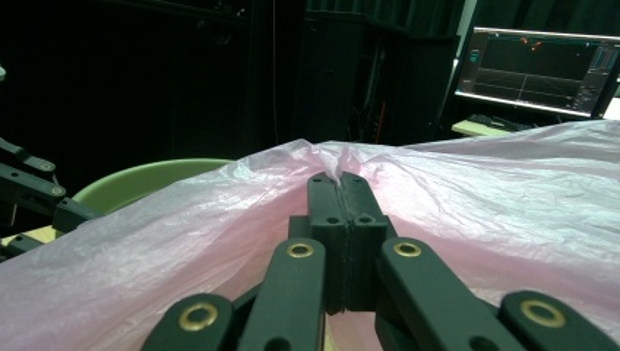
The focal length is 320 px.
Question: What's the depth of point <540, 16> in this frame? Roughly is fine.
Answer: ~1.6 metres

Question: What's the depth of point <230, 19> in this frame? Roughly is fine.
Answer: ~1.4 metres

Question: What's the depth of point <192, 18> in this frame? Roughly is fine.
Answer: ~1.3 metres

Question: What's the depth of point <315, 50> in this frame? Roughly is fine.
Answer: ~1.6 metres

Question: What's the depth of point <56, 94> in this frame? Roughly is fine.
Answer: ~1.1 metres

